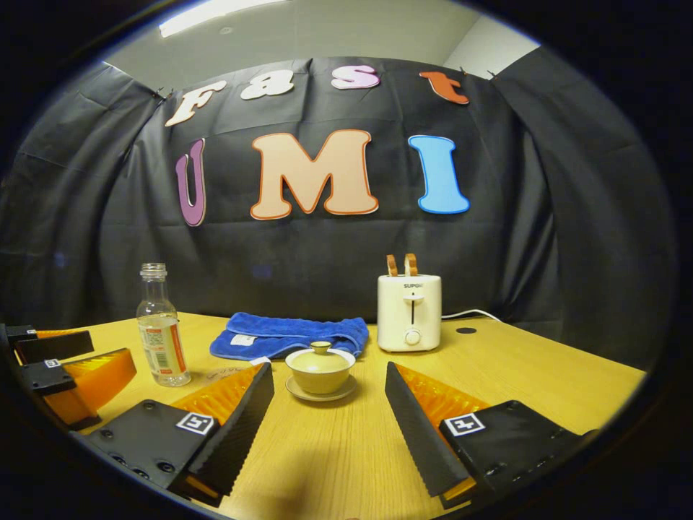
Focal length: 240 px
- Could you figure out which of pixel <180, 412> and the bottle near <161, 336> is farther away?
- The bottle near <161, 336>.
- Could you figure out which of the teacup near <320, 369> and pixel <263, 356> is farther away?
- Pixel <263, 356>.
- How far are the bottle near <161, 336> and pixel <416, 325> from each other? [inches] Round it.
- 17 in.
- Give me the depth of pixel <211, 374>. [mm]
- 296 mm.
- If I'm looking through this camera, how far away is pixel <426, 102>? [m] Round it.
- 0.64 m.
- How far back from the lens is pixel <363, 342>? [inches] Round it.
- 18 in.
